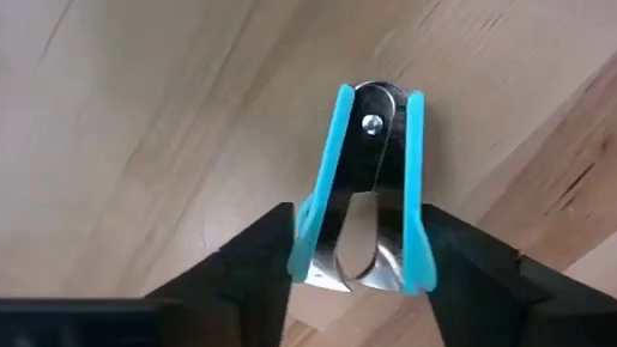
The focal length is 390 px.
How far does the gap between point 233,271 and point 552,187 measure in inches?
3.65

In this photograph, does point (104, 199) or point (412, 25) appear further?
point (104, 199)

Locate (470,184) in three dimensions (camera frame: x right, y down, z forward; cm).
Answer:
(4.7, 0.3, 11.0)

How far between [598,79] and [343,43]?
0.064m

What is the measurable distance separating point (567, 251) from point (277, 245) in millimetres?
94

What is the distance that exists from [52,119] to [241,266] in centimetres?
8.3

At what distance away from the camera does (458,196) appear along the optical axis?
0.113 meters

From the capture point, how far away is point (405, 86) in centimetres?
9.9

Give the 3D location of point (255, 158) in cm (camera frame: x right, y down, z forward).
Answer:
(-1.5, -0.4, 11.3)

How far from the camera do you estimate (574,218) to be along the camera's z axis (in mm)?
112

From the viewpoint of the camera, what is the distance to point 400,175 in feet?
0.311

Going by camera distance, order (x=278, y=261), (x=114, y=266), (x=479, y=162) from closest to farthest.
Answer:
(x=278, y=261)
(x=479, y=162)
(x=114, y=266)

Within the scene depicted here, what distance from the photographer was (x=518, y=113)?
0.099 meters

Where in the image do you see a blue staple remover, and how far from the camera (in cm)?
(368, 182), 9.7 cm

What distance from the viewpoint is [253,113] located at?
0.350ft

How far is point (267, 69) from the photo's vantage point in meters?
0.101

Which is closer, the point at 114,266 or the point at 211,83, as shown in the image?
the point at 211,83

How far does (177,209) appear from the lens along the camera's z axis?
4.90 inches
